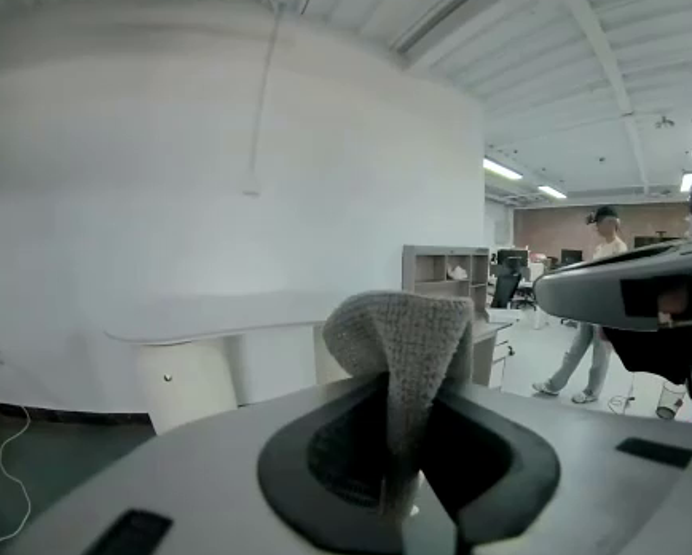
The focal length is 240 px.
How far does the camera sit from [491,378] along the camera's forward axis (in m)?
1.704

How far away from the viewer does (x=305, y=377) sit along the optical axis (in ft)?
4.981

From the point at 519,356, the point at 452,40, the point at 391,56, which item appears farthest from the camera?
the point at 519,356

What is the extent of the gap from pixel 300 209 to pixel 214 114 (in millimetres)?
724

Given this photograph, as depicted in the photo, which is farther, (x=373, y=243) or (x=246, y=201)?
(x=373, y=243)

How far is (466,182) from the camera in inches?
72.71

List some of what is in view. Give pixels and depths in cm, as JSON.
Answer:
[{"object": "cloth", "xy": [404, 343], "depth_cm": 9.1}]

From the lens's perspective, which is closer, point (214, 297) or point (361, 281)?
point (214, 297)

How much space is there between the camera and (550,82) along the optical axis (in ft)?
4.105

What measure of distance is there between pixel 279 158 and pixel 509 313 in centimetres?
205.0

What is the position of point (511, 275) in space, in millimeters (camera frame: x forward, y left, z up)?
(2315, -1846, 0)

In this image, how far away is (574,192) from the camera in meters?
3.555

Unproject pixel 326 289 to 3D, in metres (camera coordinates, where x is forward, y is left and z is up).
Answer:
(1.502, 0.123, -0.074)

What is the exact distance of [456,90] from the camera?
1.680m

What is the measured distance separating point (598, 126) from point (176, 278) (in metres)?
4.170

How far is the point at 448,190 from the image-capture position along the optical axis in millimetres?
1774

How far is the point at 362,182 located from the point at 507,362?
2494 mm

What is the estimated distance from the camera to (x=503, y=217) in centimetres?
426.4
